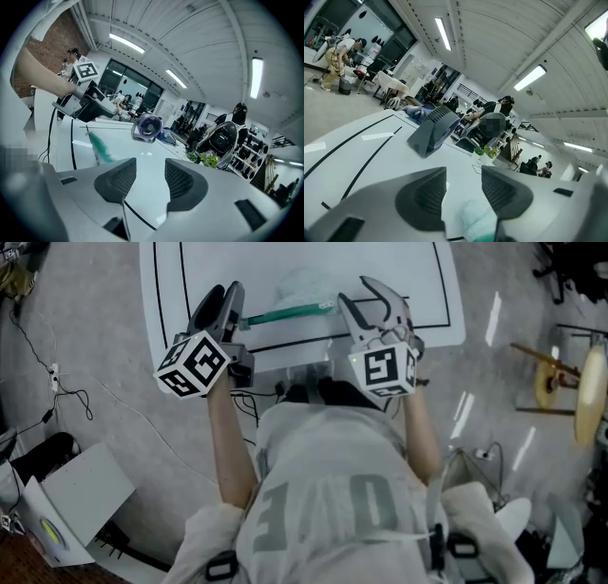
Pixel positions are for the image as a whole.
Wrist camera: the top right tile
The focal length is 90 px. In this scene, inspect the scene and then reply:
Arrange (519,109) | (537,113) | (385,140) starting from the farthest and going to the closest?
1. (519,109)
2. (537,113)
3. (385,140)

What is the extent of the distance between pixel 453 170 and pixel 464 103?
4806mm

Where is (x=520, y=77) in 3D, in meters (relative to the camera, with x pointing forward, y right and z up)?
(1.911, 1.773, 1.248)

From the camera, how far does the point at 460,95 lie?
4930 mm

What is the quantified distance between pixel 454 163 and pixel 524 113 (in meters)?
4.204

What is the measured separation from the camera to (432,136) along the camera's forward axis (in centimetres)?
26.6

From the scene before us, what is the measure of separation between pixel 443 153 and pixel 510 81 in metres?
2.839

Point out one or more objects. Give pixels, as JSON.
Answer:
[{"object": "pouch", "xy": [478, 219]}]

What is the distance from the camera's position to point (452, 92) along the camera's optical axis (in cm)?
495.8

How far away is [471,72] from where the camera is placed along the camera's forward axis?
3703 millimetres

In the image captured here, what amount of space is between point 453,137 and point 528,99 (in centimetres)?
313.2

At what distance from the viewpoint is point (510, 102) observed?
3.425ft

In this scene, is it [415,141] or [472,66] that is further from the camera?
[472,66]

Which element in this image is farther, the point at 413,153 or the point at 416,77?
the point at 416,77

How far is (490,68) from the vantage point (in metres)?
2.559

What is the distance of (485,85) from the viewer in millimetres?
3597

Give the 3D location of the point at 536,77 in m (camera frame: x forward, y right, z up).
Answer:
(1.224, 1.594, 0.910)

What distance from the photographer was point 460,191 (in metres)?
0.224
